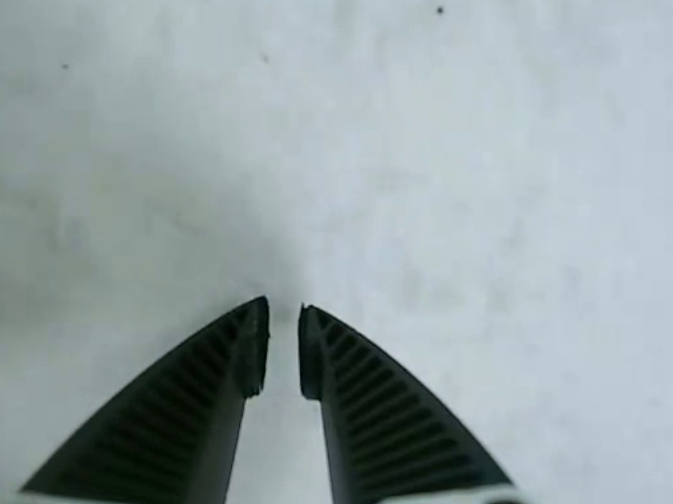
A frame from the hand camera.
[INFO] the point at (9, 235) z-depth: 13 centimetres
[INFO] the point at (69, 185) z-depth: 13 centimetres
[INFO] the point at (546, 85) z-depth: 14 centimetres
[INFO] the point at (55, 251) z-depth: 13 centimetres
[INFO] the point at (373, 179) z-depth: 14 centimetres
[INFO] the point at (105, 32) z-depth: 12 centimetres
